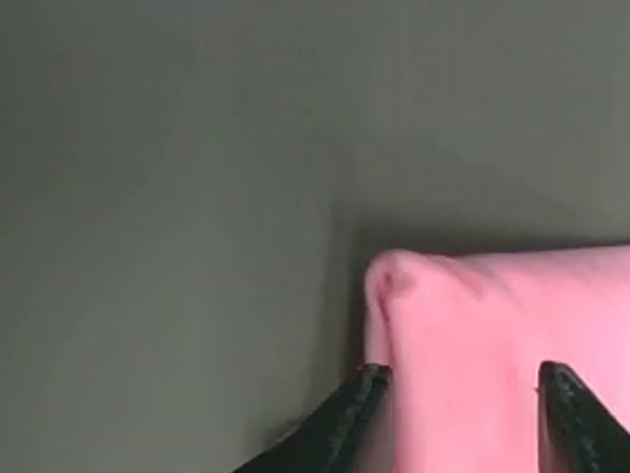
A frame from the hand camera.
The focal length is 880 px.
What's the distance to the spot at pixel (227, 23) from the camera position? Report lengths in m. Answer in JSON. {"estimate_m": 0.204}
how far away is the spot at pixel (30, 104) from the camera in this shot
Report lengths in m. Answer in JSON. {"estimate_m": 0.192}
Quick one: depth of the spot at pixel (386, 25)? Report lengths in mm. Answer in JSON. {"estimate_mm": 217}
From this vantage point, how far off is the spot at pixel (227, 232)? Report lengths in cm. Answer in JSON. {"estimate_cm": 21.2}
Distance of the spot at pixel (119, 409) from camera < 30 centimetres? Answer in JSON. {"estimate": true}
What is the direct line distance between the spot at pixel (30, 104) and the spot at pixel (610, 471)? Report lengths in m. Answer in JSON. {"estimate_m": 0.145}
